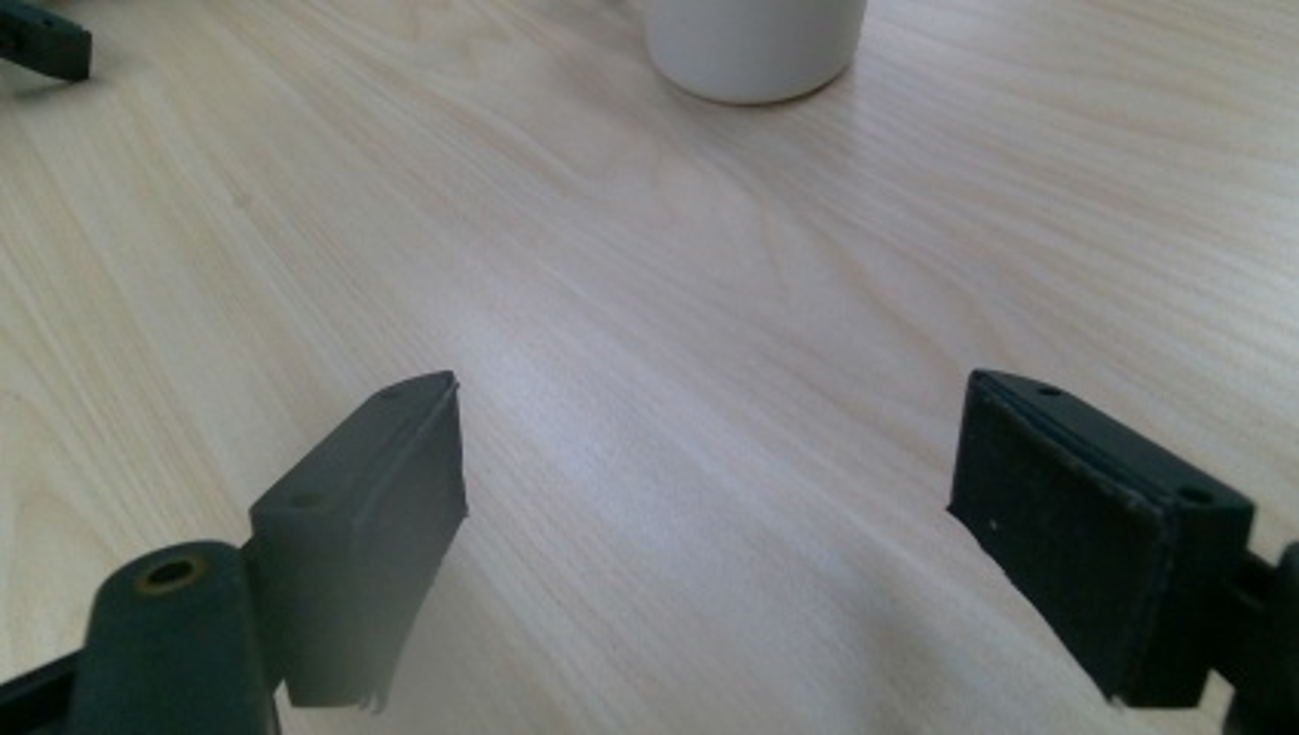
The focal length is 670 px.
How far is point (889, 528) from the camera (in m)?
0.135
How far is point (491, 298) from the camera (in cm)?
17.8
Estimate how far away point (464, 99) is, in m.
0.230
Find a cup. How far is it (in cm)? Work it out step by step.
Pixel: (746, 53)
Opposite edges: (651, 52), (853, 52)
Span in the image = 853 − 651 = 202 px
Actual span ≈ 6.3 cm
Distance = focal length × actual span / span in the image = 670 × 6.3 / 202 = 20.9 cm
